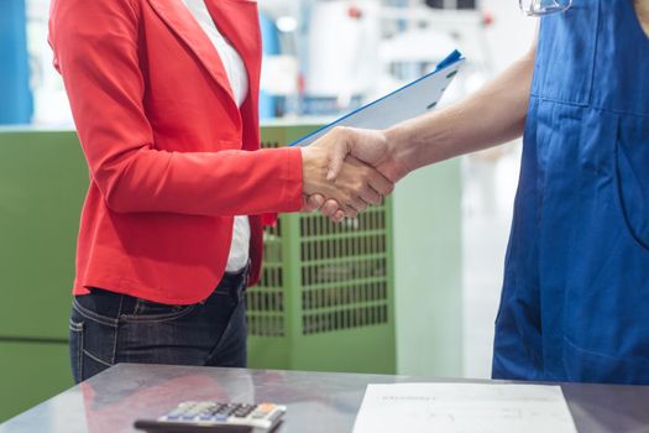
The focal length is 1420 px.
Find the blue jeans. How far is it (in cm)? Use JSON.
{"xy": [158, 330], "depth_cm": 256.8}
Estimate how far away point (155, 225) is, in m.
2.56
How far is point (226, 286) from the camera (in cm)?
267.7
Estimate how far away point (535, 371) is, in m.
2.50
